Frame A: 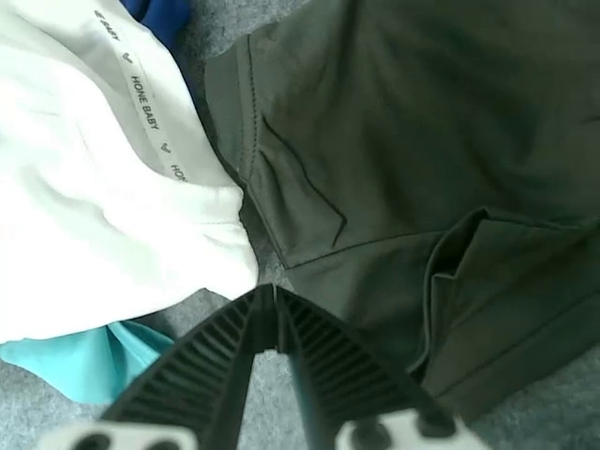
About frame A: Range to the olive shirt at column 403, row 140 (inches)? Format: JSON {"estimate_in": 8}
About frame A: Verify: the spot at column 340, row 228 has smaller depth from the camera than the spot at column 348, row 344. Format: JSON {"estimate": false}
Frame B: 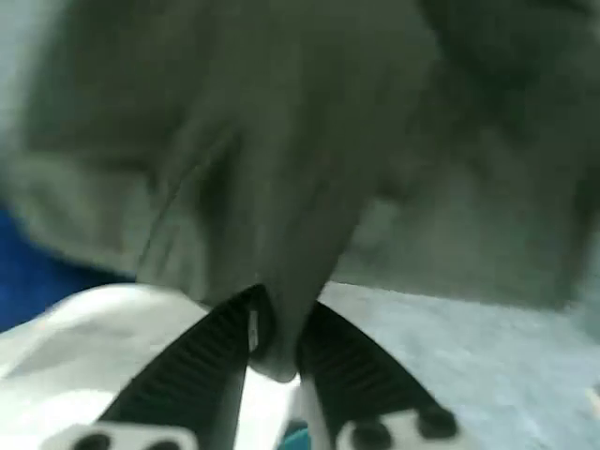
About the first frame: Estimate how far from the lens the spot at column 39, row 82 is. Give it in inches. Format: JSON {"estimate_in": 7}
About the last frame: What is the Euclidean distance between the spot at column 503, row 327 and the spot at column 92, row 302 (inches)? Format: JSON {"estimate_in": 8}
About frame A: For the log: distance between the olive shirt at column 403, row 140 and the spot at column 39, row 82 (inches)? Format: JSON {"estimate_in": 7}
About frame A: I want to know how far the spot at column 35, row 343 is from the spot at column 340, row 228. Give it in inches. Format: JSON {"estimate_in": 7}
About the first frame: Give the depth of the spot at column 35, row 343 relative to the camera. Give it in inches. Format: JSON {"estimate_in": 9}
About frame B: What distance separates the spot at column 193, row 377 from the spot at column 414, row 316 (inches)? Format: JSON {"estimate_in": 6}
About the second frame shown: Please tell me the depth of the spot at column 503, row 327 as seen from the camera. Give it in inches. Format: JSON {"estimate_in": 9}
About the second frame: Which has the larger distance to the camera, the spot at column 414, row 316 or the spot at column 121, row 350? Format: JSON {"estimate": "spot at column 414, row 316"}
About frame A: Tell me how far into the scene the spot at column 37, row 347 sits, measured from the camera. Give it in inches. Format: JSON {"estimate_in": 9}
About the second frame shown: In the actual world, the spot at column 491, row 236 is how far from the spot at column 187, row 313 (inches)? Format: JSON {"estimate_in": 6}
